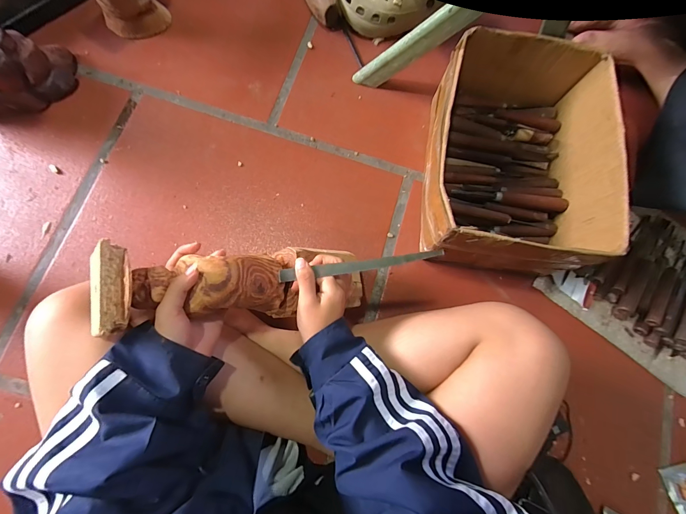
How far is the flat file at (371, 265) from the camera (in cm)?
37.5
